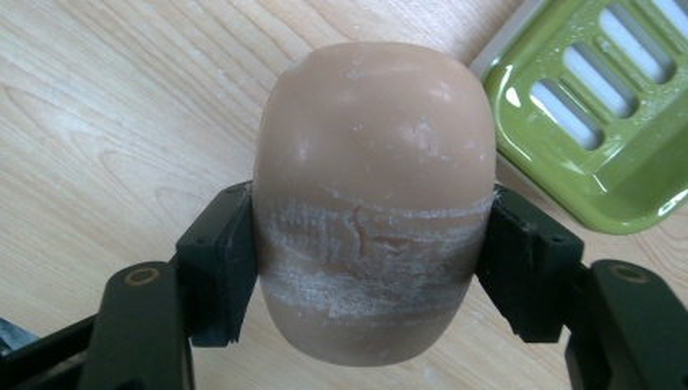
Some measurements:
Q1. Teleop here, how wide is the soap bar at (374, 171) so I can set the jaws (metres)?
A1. About 0.05 metres.

